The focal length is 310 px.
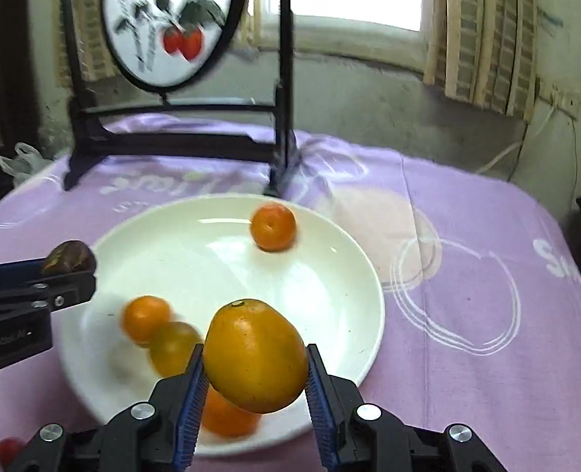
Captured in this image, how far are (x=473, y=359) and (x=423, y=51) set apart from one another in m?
0.899

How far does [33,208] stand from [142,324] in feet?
1.135

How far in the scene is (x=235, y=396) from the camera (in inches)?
3.60

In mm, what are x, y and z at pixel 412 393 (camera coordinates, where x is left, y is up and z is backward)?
(-91, -109, -193)

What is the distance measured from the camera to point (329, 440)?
0.067 metres

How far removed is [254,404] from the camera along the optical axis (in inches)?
3.58

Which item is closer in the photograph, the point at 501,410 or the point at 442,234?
the point at 501,410

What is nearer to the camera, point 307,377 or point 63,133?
point 307,377

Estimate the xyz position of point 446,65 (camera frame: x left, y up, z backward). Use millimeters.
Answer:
(-389, 423, -618)

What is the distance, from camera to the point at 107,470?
0.139ft

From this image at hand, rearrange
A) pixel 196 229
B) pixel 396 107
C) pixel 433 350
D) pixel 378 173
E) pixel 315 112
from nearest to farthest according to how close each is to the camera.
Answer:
pixel 433 350 → pixel 196 229 → pixel 378 173 → pixel 396 107 → pixel 315 112

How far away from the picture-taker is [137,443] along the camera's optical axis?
0.054 m

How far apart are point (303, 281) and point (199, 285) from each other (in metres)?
0.091

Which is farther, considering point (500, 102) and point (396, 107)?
point (396, 107)

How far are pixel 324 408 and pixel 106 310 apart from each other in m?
0.221

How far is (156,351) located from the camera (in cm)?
17.6

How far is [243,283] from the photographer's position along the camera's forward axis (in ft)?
0.878

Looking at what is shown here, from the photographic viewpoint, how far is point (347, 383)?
9.0 cm

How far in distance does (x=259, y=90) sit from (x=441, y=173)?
0.721 meters

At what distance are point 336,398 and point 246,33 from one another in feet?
3.462

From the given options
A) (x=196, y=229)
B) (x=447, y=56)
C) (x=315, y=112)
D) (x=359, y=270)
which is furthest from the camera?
(x=315, y=112)

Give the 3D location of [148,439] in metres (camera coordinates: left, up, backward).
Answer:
(0.034, -0.050, -0.059)

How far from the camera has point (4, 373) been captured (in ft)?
0.539
